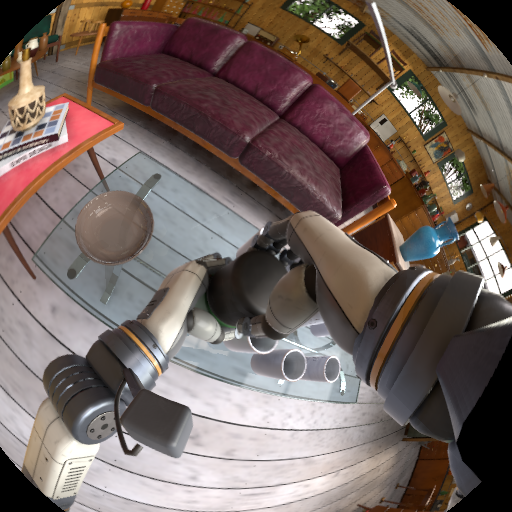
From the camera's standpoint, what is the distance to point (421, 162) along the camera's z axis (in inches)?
128.14

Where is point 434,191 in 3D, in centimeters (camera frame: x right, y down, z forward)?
(511.0, -184.6, 359.4)

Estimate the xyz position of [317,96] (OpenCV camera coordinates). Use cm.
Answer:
(39.1, -101.5, 88.4)

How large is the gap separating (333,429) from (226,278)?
1389 millimetres

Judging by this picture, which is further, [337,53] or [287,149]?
[337,53]

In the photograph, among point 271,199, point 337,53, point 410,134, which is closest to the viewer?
point 271,199

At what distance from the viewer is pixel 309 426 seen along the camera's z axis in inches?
29.85

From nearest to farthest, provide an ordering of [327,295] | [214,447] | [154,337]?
1. [327,295]
2. [154,337]
3. [214,447]

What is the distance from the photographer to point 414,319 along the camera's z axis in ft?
0.143

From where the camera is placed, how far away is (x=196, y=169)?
104.2cm

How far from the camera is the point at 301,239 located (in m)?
0.115

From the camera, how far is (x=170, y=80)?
0.622 m

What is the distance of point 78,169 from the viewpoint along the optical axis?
2.032 ft

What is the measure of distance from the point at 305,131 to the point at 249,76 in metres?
0.526

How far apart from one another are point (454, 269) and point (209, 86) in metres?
6.460

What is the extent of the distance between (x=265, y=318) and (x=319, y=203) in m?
0.817

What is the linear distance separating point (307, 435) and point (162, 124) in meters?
2.203

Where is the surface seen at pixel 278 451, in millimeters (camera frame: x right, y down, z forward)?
(115, 998, 613)

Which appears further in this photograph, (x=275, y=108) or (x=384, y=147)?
(x=384, y=147)

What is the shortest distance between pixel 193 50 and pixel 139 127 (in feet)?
2.206

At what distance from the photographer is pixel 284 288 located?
10.3 centimetres

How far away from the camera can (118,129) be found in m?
0.442

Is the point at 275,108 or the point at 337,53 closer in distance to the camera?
the point at 275,108
